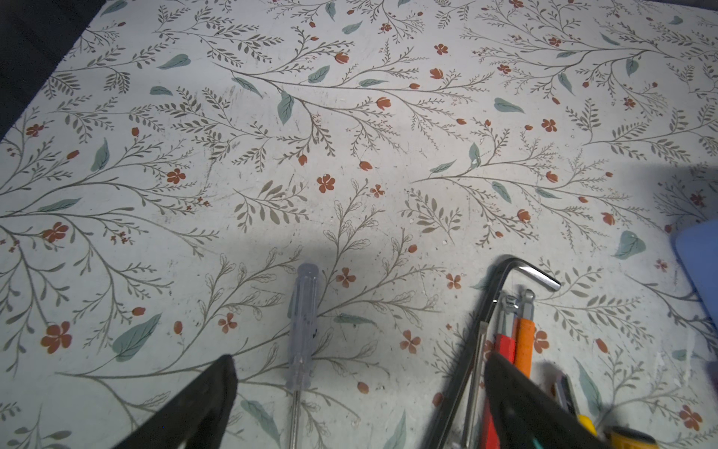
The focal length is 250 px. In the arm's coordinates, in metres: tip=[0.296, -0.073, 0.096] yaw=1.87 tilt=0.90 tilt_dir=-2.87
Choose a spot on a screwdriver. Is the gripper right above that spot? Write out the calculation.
Screwdriver: pixel (303, 306)
Going straight down, the gripper lands at: (352, 361)
Error right in the picture ~ -0.034 m
Error up in the picture ~ 0.032 m
Picture right, in the arm's axes = (cos(yaw), sin(yaw)) = (cos(1.87), sin(1.87)) = (-0.295, 0.956)
Picture up, in the arm's axes = (-sin(yaw), cos(yaw)) = (-0.956, -0.295)
Move = error right * picture right + error up * picture up = -0.034 * (-0.295, 0.956) + 0.032 * (-0.956, -0.295) = (-0.021, -0.042) m
Target = tip + move = (0.296, -0.073) + (-0.021, -0.042) = (0.275, -0.115) m
Distance to move = sqrt((-0.021)**2 + (-0.042)**2) = 0.047 m
Lined up (within 0.02 m)? 0.047 >= 0.02, so no
